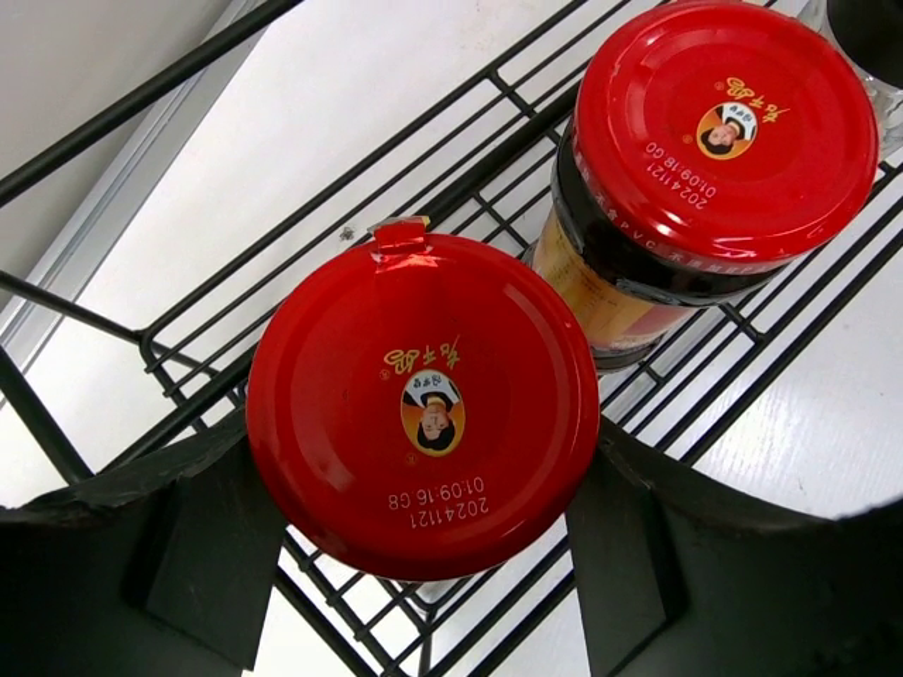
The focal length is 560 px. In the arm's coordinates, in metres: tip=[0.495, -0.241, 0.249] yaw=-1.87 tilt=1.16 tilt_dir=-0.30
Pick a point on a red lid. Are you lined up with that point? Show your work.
Red lid: at (425, 391)
Where the gripper would land, going straight down: (429, 405)
Gap right in the image ~ 0.001 m
Gap up in the image ~ -0.005 m (measured parallel to the ground, though from here the point appears above the landing spot)
Image right, in the arm's axes = (cos(yaw), sin(yaw)) = (cos(-1.87), sin(-1.87)) = (-0.295, -0.956)
Image up, in the arm's axes = (-sin(yaw), cos(yaw)) = (0.956, -0.295)
Move = gap right * image right + gap up * image up = 0.001 * (-0.295, -0.956) + (-0.005) * (0.956, -0.295) = (-0.005, 0.001) m
Target = tip + move = (0.495, -0.241) + (-0.005, 0.001) = (0.490, -0.240) m
Length of the move = sqrt((-0.005)**2 + 0.001**2) = 0.005 m
Lined up (within 0.02 m)? 0.005 < 0.02, so yes
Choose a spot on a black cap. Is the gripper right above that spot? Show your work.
Black cap: at (867, 27)
Where the gripper would land, going straight down: (429, 405)
Gap right in the image ~ 0.137 m
Gap up in the image ~ 0.121 m
Image right, in the arm's axes = (cos(yaw), sin(yaw)) = (cos(-1.87), sin(-1.87)) = (-0.295, -0.956)
Image up, in the arm's axes = (-sin(yaw), cos(yaw)) = (0.956, -0.295)
Move = gap right * image right + gap up * image up = 0.137 * (-0.295, -0.956) + 0.121 * (0.956, -0.295) = (0.075, -0.167) m
Target = tip + move = (0.495, -0.241) + (0.075, -0.167) = (0.570, -0.408) m
Length of the move = sqrt(0.075**2 + (-0.167)**2) = 0.183 m
Lined up (within 0.02 m)? 0.183 >= 0.02, so no
